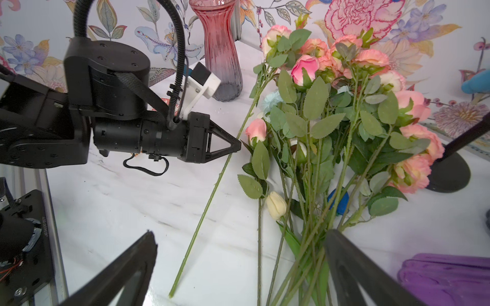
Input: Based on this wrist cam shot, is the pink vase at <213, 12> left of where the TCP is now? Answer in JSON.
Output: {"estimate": true}
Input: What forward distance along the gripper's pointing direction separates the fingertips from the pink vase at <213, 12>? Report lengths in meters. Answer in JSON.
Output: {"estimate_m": 0.350}
